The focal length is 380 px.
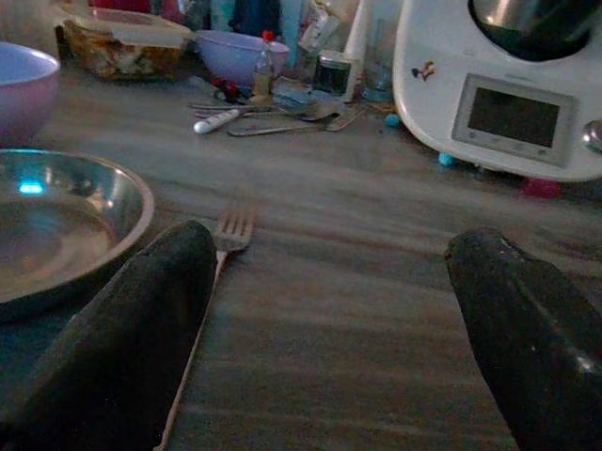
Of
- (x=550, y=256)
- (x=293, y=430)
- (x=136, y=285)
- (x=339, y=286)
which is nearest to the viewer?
(x=136, y=285)

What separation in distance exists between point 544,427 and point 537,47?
0.493 metres

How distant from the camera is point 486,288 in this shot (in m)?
0.078

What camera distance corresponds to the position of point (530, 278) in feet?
0.234

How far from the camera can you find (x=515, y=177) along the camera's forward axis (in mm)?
446

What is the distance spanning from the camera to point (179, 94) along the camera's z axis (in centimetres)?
47.9

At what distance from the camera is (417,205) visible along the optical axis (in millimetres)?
325

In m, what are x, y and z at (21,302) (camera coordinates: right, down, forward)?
(-0.099, 0.029, 0.135)

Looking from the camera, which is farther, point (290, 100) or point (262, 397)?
point (290, 100)

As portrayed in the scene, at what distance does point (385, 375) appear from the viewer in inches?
6.43

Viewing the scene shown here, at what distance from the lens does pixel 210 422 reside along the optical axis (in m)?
0.130

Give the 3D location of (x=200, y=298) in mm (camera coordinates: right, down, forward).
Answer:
(-22, 17, 85)

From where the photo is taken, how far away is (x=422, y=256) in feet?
0.833

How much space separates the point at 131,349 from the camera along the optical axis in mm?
60

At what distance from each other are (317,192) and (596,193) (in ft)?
1.138

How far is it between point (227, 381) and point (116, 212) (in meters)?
0.118

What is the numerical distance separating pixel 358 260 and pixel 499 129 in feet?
0.946

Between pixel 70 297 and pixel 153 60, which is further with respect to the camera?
pixel 153 60

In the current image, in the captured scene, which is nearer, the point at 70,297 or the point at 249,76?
the point at 70,297

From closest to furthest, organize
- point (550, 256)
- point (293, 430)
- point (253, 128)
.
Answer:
point (293, 430), point (550, 256), point (253, 128)

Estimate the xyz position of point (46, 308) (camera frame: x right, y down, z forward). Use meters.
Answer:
(-0.101, 0.035, 0.150)

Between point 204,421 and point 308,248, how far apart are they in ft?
0.412

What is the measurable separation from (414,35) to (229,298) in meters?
0.416
